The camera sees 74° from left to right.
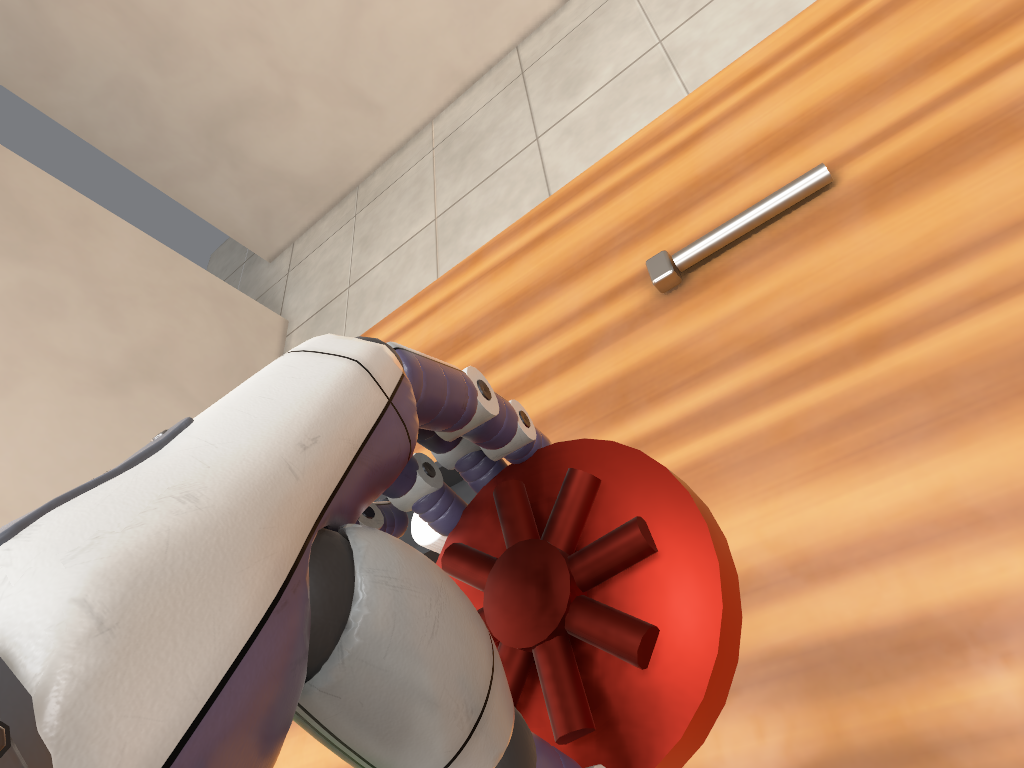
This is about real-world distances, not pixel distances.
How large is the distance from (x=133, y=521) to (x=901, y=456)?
0.35 meters

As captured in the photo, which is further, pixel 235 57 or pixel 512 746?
pixel 235 57

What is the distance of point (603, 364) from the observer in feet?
1.62

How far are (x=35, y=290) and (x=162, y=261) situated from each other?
53.4cm

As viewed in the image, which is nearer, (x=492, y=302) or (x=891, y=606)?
(x=891, y=606)

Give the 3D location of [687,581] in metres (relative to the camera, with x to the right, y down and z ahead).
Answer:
(0.042, 0.047, 0.160)

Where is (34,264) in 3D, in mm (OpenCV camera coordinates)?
(-1564, -391, 2210)

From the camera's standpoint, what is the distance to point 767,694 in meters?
0.32

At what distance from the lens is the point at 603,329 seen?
0.51 m

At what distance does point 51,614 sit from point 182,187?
142.81 inches

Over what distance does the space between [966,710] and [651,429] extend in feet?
0.71

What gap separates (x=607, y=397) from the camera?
0.47 m

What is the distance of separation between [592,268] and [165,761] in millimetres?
514

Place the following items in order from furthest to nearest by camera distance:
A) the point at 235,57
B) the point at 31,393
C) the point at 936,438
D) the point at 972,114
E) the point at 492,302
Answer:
1. the point at 235,57
2. the point at 31,393
3. the point at 492,302
4. the point at 972,114
5. the point at 936,438

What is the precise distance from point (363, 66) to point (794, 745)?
306.7cm

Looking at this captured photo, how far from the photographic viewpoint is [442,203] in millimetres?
2626

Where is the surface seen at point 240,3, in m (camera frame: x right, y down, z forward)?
(-1.061, -1.486, 2.637)

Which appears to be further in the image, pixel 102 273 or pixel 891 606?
pixel 102 273

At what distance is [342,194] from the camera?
3.33 m

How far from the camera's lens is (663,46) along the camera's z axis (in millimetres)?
2142

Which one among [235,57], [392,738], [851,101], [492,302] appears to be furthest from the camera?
[235,57]

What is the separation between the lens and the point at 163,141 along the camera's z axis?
9.952ft

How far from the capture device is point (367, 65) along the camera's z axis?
9.393 ft
